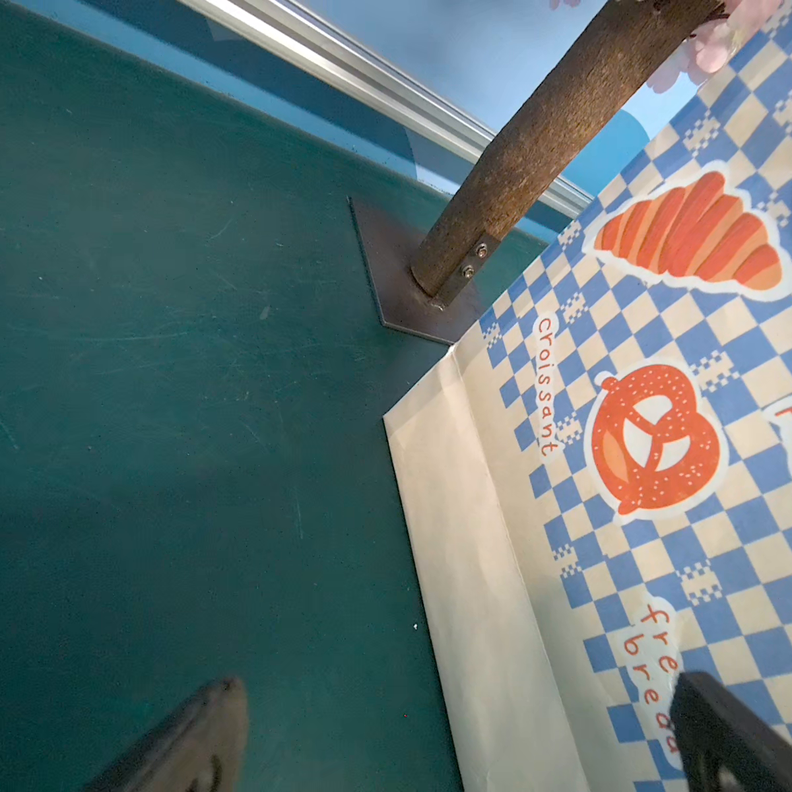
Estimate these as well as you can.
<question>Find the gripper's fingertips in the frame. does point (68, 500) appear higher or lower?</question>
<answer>Higher.</answer>
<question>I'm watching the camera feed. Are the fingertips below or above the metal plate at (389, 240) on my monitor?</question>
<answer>Below.</answer>
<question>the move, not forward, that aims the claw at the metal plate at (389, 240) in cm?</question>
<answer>Left 6.4 cm, then up 4.5 cm.</answer>
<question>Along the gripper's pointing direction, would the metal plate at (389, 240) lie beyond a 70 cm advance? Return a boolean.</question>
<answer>False</answer>
